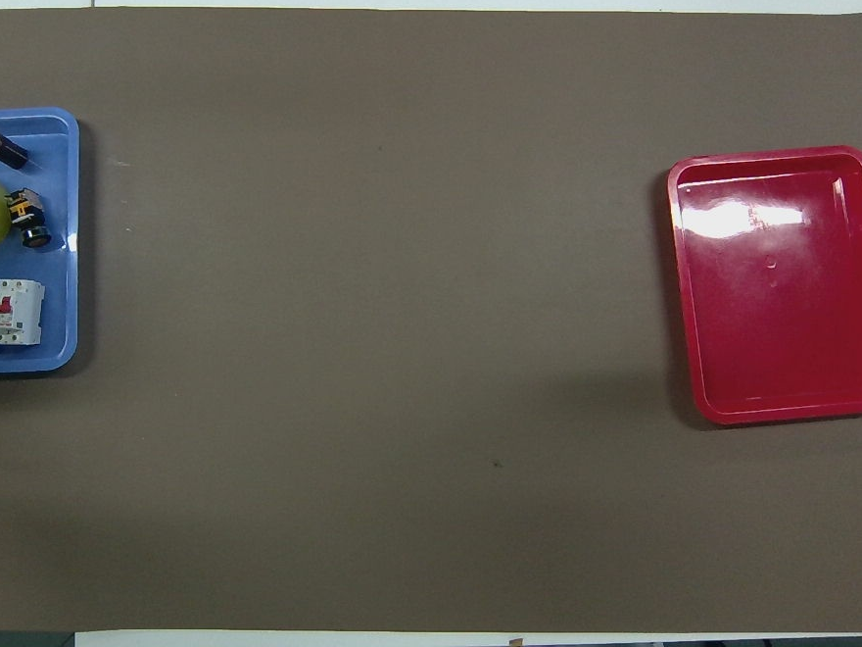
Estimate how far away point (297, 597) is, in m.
0.82
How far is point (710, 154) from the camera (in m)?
0.87
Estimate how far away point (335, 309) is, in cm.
85.2
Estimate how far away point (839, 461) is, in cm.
83.7
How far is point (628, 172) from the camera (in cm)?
87.6
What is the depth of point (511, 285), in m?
0.86
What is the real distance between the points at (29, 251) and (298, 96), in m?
0.40
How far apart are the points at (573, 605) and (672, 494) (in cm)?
18.3
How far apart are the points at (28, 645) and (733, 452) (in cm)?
156.7
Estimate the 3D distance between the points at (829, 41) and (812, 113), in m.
0.10
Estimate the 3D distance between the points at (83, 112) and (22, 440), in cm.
42.7
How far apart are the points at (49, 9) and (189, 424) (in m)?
0.59
